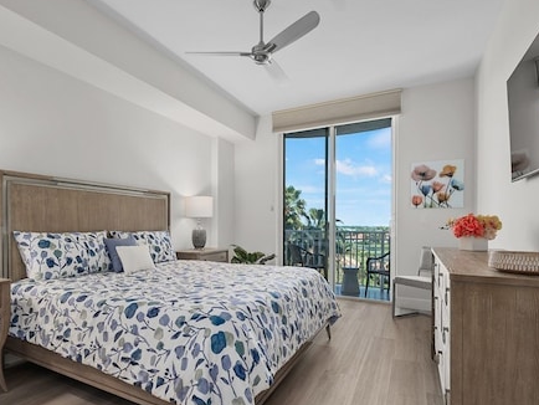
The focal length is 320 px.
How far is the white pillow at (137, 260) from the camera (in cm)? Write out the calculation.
Edges: (115, 247), (154, 267)
Physical size ~ 41.4 cm
Apparent size = sqrt((154 - 115)**2 + (267 - 247)**2) = 44 px
Depth = focal length * physical size / apparent size = 320 * 41.4 / 44 = 301.1 cm
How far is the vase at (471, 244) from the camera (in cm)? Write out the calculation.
Edges: (458, 244), (488, 244)
Physical size ~ 20.3 cm
Apparent size = 488 - 458 = 30 px
Depth = focal length * physical size / apparent size = 320 * 20.3 / 30 = 216.5 cm
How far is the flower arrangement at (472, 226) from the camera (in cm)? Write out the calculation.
Edges: (442, 226), (501, 229)
Physical size ~ 38.8 cm
Apparent size = sqrt((501 - 442)**2 + (229 - 226)**2) = 59 px
Depth = focal length * physical size / apparent size = 320 * 38.8 / 59 = 210.4 cm
